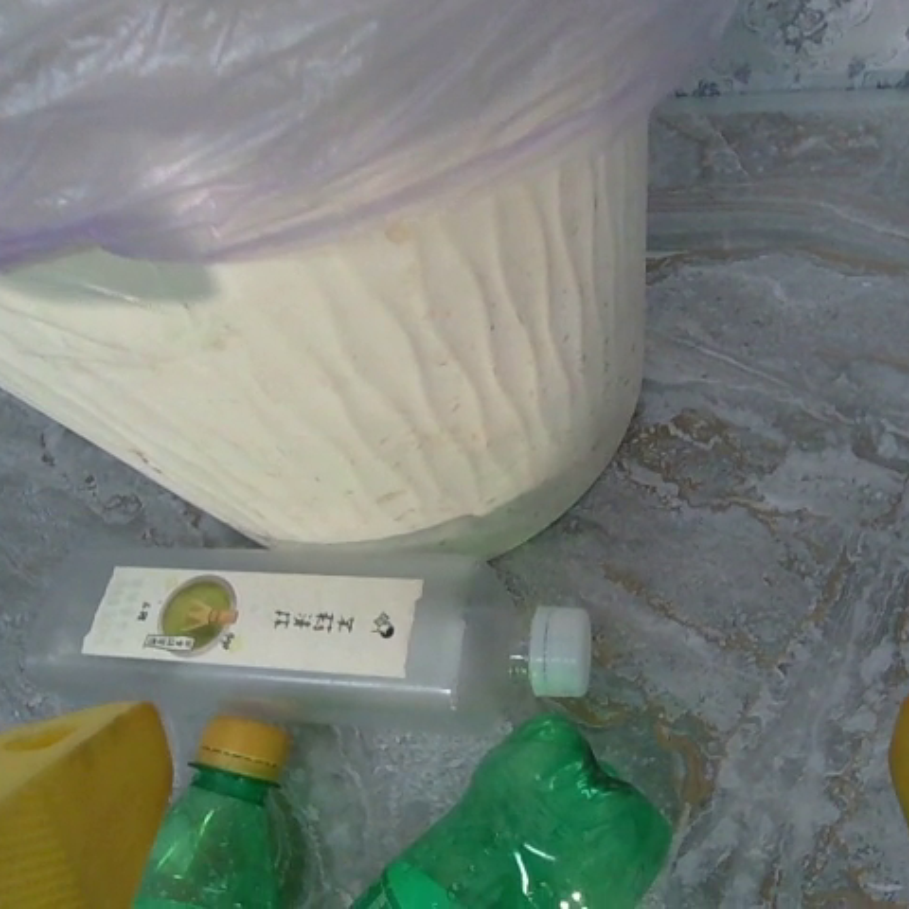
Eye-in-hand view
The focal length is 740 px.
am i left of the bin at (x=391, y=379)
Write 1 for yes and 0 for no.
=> 0
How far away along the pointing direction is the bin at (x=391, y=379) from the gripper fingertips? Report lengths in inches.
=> About 4.2 in
